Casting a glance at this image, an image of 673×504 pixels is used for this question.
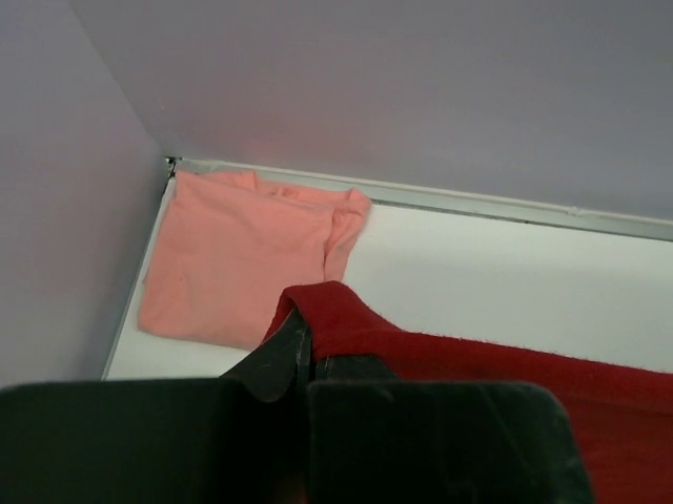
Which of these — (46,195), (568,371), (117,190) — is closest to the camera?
(568,371)

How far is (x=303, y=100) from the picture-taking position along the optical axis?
1.547 feet

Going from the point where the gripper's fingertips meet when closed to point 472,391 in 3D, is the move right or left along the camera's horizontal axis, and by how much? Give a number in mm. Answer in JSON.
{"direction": "right", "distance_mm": 17}

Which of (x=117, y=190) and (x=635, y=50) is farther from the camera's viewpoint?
(x=117, y=190)

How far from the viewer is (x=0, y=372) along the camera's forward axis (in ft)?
1.223

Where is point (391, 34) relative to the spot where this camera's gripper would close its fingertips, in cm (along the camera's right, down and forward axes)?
(5.4, -22.2, 22.6)

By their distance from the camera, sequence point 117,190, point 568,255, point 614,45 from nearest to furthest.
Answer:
point 614,45, point 117,190, point 568,255

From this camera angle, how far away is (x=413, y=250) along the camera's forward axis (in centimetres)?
56.4

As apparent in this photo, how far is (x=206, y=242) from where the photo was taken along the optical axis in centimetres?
52.6

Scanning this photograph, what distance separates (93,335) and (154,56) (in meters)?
0.335

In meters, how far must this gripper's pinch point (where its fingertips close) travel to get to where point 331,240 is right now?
0.398

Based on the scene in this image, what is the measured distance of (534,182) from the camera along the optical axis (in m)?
0.556

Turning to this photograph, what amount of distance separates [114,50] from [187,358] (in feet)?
1.169

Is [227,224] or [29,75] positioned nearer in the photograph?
[29,75]

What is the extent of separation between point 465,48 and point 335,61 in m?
0.125

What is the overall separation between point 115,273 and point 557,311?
58.2 cm

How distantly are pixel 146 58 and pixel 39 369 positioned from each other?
1.142 feet

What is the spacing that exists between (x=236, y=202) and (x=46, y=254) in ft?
0.705

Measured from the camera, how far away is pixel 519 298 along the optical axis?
1.782 ft

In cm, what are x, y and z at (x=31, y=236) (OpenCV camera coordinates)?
(-29.3, -2.0, 38.6)

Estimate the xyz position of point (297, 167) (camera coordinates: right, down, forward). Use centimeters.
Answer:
(-6.2, -13.3, 60.3)

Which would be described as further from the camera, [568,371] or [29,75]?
[29,75]

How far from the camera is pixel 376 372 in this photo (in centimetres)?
7.8

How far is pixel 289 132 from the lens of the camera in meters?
0.530

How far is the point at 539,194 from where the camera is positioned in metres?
0.580

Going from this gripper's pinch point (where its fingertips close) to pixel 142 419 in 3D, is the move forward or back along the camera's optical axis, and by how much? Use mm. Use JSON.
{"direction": "back", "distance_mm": 117}

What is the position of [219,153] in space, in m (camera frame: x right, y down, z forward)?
(-0.175, -0.151, 0.596)
